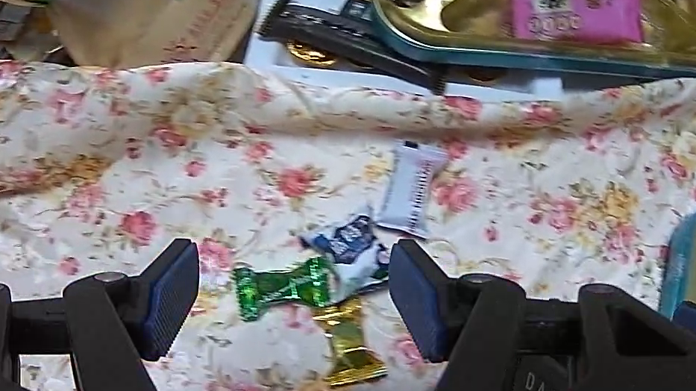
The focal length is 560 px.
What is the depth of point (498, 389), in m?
0.06
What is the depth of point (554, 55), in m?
0.35
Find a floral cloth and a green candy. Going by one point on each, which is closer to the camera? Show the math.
Floral cloth: pixel (78, 171), depth ≈ 37.1 cm
Green candy: pixel (306, 283), depth ≈ 33.1 cm
Compare the depths: 33.1 < 37.1
Closer to the camera: green candy
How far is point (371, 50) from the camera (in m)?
0.38
